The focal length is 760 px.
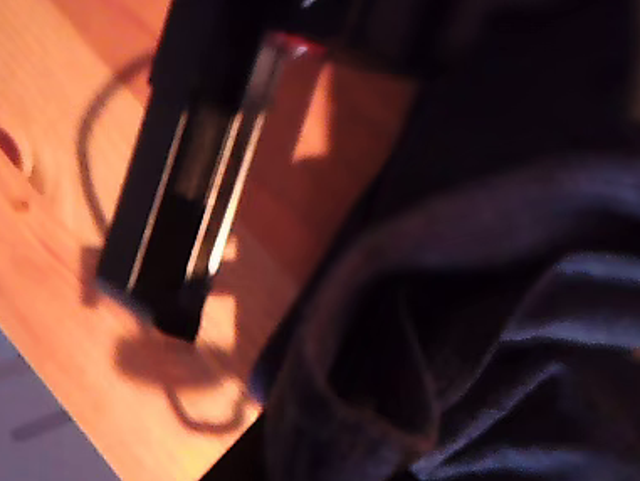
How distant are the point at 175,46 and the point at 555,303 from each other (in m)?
0.11

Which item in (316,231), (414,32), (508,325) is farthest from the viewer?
(316,231)

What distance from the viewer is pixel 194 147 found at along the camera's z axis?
0.381 ft

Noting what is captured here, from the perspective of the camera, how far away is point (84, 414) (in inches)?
9.55

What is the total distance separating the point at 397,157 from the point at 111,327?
0.342 feet

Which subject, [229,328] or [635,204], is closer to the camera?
[635,204]

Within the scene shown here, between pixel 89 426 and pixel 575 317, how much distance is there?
15.3cm

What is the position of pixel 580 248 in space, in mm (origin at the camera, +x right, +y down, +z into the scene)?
(62, 2, 184)

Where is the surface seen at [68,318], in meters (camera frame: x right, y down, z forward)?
(-0.081, 0.025, 0.241)

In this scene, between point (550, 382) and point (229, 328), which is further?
point (229, 328)

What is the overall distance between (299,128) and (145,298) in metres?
0.11

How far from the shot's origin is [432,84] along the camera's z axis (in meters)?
0.20

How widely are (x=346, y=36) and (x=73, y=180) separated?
15.4 centimetres

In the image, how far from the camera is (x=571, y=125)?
18.7cm

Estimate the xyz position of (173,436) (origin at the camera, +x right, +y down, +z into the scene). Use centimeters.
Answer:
(-4.5, 6.1, 23.4)

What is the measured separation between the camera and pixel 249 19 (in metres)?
0.11

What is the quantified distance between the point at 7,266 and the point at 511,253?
0.525ft

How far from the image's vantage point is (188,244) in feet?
0.39

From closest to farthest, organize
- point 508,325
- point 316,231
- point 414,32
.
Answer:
point 414,32 < point 508,325 < point 316,231

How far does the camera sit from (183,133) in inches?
4.53

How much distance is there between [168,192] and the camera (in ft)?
0.38

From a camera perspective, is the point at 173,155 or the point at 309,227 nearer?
the point at 173,155

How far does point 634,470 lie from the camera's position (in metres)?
0.19
